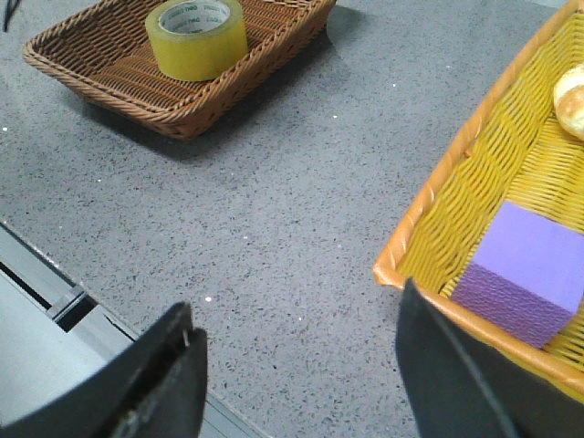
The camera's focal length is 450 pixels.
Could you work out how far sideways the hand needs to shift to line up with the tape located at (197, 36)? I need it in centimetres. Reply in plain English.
The lateral shift required before the jaws line up with the tape located at (197, 36) is 10.3 cm left.
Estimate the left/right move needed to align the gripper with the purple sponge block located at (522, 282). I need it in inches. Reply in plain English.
The lateral move that lines the hand up with the purple sponge block located at (522, 282) is 5.1 in right.
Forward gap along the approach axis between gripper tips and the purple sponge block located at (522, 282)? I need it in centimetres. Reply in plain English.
To be level with the purple sponge block located at (522, 282), the gripper must still advance 13.0 cm.
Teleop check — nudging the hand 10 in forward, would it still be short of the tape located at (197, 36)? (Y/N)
Y
